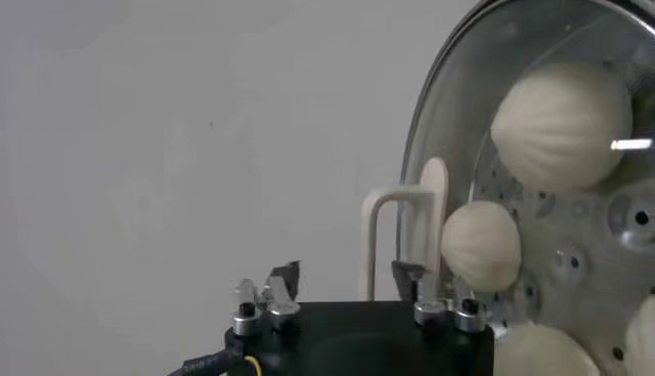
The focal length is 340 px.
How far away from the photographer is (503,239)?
0.829ft

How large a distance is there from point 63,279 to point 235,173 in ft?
1.03

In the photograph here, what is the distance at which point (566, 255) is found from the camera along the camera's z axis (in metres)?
0.22

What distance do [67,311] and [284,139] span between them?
429 mm

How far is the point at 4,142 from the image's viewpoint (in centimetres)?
49.5

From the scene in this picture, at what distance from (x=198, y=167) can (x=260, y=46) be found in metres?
0.20

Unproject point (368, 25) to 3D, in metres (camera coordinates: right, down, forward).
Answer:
(0.056, -0.242, 0.487)

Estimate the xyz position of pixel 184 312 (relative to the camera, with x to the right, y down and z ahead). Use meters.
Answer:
(-0.226, 0.188, 0.518)

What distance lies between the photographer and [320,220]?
516 millimetres

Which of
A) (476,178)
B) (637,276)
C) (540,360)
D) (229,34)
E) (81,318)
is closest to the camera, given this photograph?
(637,276)

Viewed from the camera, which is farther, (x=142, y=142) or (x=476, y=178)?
(x=142, y=142)

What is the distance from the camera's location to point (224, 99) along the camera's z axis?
1.620 ft

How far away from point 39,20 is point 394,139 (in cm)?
54.5

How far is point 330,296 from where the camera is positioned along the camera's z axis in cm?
52.5

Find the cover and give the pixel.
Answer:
[491,72]

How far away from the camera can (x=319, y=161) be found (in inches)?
20.01

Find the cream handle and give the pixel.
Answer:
(369, 237)

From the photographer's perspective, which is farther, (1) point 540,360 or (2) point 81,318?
(2) point 81,318

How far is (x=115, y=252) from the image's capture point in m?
0.51
